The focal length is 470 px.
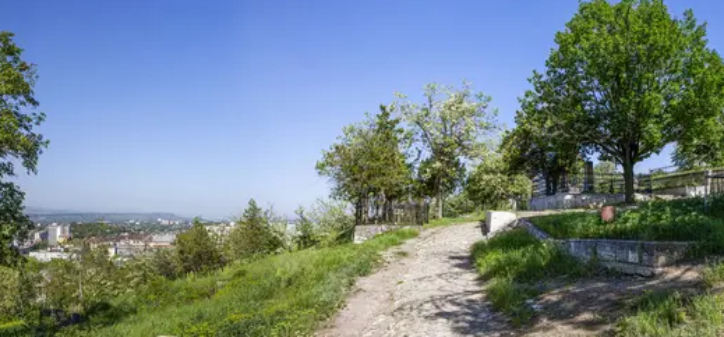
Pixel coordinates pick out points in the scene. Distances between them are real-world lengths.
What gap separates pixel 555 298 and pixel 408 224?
17827mm

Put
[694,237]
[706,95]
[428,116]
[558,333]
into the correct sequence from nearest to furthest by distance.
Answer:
[558,333]
[694,237]
[706,95]
[428,116]

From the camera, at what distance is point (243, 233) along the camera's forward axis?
3822 cm

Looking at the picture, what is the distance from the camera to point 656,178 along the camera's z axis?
29.5 metres

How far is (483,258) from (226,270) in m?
14.8

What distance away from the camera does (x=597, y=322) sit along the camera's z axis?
274 inches

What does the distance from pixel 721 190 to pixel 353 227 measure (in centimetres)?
1833

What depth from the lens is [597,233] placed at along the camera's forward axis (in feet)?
38.0

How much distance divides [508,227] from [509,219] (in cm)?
201

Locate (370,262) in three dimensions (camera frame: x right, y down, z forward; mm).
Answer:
(297, 3238, 16120)

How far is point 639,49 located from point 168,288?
85.3 ft

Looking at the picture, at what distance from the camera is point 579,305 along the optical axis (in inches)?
309

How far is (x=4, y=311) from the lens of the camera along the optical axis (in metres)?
42.6

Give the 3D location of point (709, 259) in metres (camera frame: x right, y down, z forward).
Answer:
(6.12, 1.61, 8.03)

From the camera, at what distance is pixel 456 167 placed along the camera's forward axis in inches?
1374

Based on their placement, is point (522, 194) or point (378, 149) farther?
point (522, 194)

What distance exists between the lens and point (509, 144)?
1526 inches

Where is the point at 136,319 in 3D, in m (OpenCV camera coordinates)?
(-7.73, 5.19, 16.41)

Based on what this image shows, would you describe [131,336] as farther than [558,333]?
Yes

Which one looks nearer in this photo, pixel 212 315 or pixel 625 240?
pixel 625 240

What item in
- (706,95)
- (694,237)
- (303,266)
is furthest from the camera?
(706,95)

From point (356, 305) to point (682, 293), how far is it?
700 centimetres

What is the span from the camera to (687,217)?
10.4 meters
